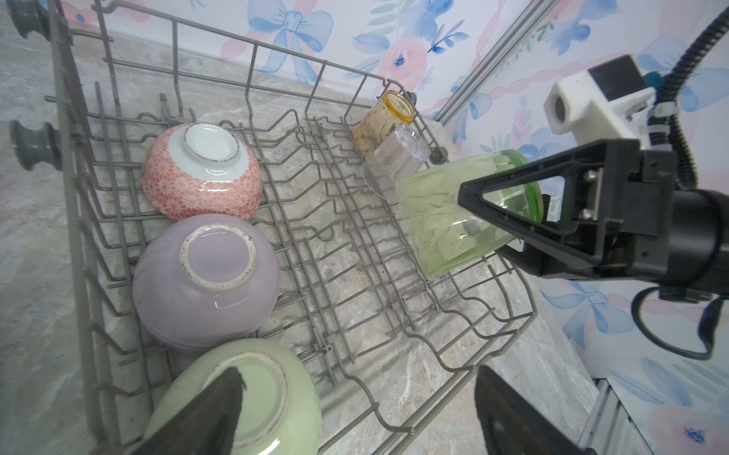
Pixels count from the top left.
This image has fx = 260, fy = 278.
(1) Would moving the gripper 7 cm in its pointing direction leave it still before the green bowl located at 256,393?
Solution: nope
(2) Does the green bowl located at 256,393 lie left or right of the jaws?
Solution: left
